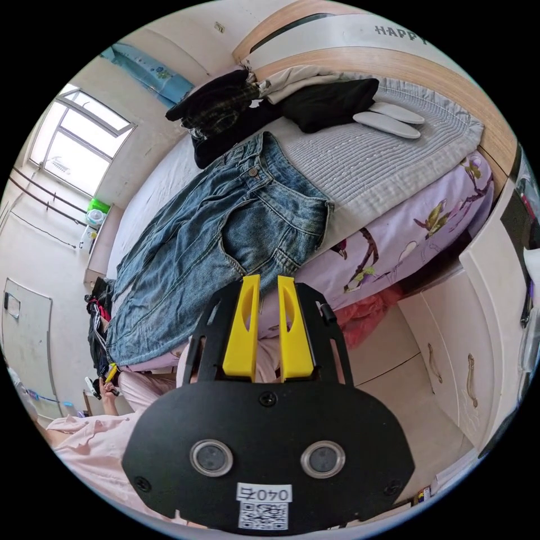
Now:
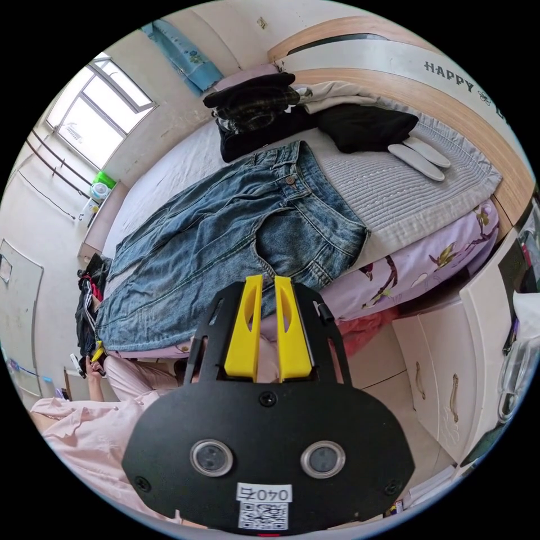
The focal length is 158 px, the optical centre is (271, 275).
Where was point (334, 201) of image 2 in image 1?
[297, 183]
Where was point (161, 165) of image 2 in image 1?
[149, 182]
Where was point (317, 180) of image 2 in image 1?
[279, 166]
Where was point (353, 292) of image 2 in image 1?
[326, 275]
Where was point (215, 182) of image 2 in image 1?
[191, 190]
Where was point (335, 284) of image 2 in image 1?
[305, 270]
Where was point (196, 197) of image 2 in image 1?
[178, 208]
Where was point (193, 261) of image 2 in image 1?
[175, 269]
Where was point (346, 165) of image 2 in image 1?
[310, 144]
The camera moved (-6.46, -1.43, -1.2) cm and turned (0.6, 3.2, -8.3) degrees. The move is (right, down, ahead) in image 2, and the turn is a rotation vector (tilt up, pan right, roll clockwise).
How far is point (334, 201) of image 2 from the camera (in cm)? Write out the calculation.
Same point in image 1: (297, 183)
Lens distortion: too large to triangulate
Depth by eye ≈ 26.4 cm
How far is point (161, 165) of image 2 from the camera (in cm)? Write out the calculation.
Same point in image 1: (149, 182)
Lens distortion: too large to triangulate
Depth by eye ≈ 117.7 cm
